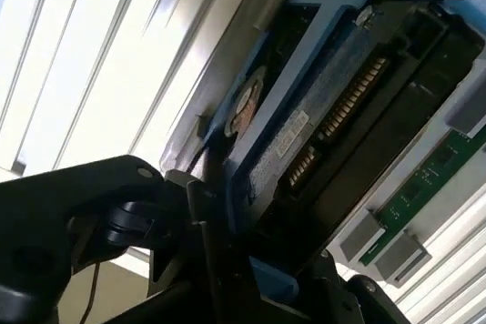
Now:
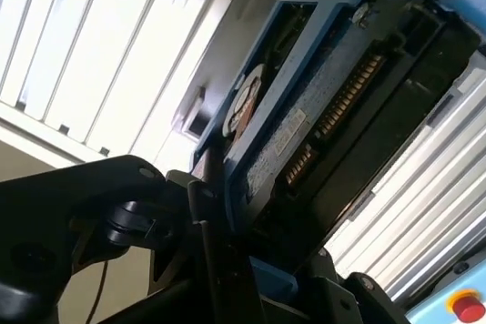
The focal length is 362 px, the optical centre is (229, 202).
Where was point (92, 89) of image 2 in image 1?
[51, 119]
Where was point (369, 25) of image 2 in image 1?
on the gripper
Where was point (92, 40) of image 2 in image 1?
[47, 53]
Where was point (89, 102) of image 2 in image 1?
[49, 135]
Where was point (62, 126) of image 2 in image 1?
[15, 166]
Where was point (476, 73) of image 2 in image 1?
out of view
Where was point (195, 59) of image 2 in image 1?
[190, 79]
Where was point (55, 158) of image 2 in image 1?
hidden
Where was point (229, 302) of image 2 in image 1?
on the gripper
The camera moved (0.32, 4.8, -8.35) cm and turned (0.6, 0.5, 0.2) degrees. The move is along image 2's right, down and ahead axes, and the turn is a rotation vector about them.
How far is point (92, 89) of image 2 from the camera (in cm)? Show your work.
Same point in image 1: (51, 119)
Lens distortion: small
Corrected for the turn = (51, 119) rotated by (-0.6, -0.5, -0.2) degrees = (47, 123)
Parallax in x = 47 - 92 = -45 px
Pixels from centre = 47 - 229 = -182 px
Depth = (focal length * move right - pixels from centre * move ahead) / parallax = (362 * 0.32 - (-182) * (-8.35)) / (-45) = (115.84 - 1519.7) / (-45) = -1403.86 / (-45) = 31.2 cm
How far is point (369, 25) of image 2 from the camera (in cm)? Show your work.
Same point in image 1: it moves with the camera, so can't triangulate
Depth by eye ~ 10.1 cm
